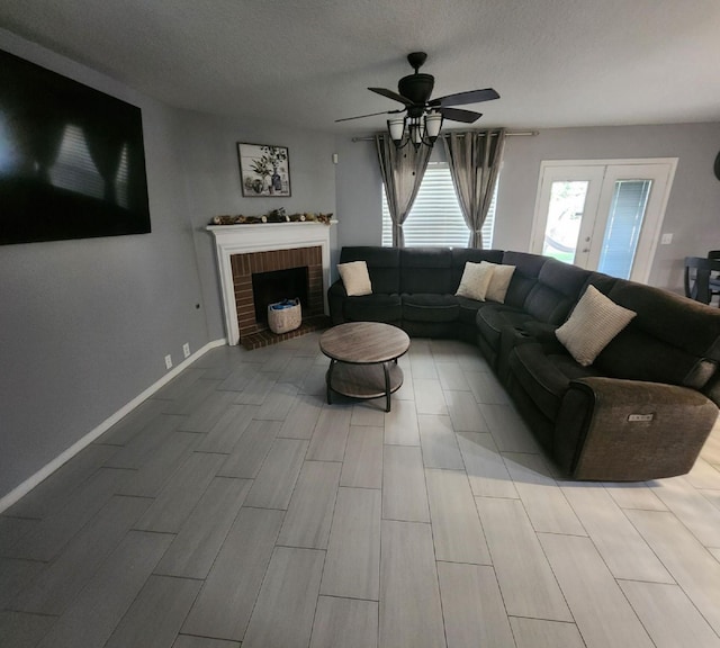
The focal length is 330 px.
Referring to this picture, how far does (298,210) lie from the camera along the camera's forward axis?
13.8 feet

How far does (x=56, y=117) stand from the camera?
192 centimetres

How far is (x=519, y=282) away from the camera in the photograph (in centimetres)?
386

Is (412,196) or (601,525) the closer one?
(601,525)

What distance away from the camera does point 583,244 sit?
175 inches

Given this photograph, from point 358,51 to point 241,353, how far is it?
2912 mm

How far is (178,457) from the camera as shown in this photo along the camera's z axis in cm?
216

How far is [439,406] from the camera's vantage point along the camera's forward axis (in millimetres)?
2695

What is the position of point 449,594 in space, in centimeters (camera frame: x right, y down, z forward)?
(37, 112, 138)

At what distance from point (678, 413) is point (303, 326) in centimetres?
352

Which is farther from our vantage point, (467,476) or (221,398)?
(221,398)

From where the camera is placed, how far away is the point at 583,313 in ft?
8.22

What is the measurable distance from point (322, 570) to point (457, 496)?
81cm

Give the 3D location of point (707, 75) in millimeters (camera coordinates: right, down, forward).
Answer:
(2603, -1860, 2496)

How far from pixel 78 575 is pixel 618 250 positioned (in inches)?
231

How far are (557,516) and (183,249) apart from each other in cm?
364

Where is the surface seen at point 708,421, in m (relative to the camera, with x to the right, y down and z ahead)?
(1.83, 0.51, 1.75)

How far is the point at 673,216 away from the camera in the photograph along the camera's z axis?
4141 millimetres

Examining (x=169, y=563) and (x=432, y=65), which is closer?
(x=169, y=563)

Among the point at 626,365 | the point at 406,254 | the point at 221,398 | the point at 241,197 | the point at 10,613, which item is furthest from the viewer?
the point at 406,254

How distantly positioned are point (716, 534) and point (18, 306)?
3.81m

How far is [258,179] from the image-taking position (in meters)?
3.76

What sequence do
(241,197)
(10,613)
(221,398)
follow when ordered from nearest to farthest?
(10,613)
(221,398)
(241,197)
